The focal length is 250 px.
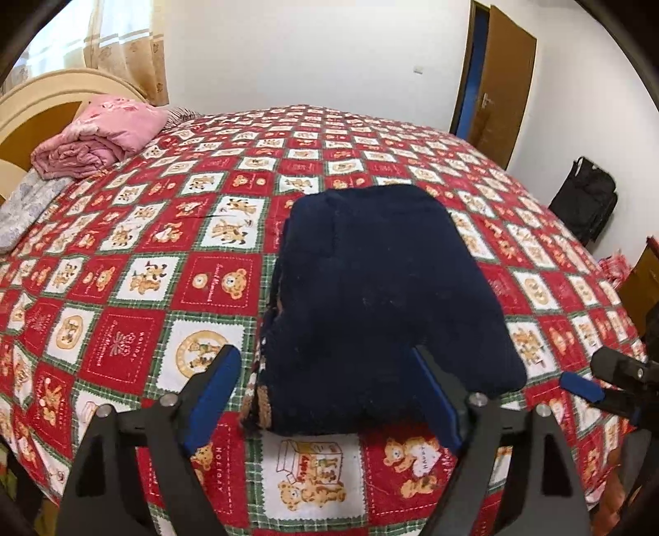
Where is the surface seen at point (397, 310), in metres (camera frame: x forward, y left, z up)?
(0.188, -0.058, -0.023)

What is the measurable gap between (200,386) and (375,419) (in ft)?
0.361

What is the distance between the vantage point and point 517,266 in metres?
0.329

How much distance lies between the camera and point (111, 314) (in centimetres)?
21.1

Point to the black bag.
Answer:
(589, 198)

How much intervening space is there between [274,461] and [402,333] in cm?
13.6

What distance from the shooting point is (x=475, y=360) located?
0.178m

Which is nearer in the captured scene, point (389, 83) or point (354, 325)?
point (354, 325)

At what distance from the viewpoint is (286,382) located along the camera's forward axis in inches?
5.38

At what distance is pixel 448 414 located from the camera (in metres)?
0.064

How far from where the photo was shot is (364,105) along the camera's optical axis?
173.3 cm

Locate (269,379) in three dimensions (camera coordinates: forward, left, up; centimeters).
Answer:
(13.5, 3.0, -5.6)

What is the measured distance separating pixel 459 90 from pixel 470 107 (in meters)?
0.206

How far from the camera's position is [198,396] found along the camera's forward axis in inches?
2.92

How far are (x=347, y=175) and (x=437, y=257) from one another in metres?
0.324

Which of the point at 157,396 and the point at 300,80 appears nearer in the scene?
the point at 157,396

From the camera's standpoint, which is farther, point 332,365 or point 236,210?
point 236,210

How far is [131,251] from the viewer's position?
0.284m
